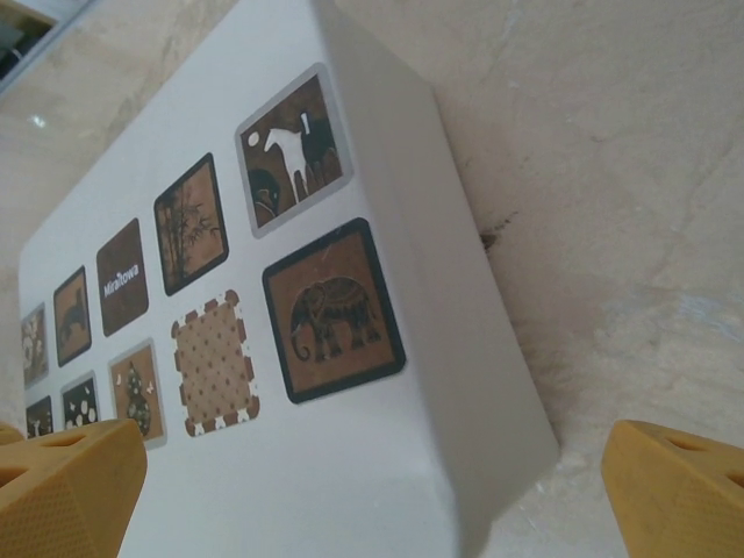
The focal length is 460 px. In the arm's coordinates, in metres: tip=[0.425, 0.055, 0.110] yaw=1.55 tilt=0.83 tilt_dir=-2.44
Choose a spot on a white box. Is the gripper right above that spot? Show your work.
White box: pixel (401, 464)
Where the gripper would land: (402, 441)
Offset right in the image ≈ -0.001 m
Offset up in the image ≈ -0.005 m
Image right, in the arm's axes = (cos(yaw), sin(yaw)) = (cos(1.55), sin(1.55)) = (0.021, 1.000)
Image up, in the arm's axes = (-sin(yaw), cos(yaw)) = (-1.000, 0.021)
Move = offset right · image right + offset up · image up = -0.001 · (0.021, 1.000) + (-0.005) · (-1.000, 0.021) = (0.005, -0.001) m
Target = tip + move = (0.425, 0.055) + (0.005, -0.001) = (0.430, 0.054) m
Length of the move = √(0.005² + (-0.001)²) = 0.005 m
Lined up (within 0.02 m)? 0.005 < 0.02, so yes
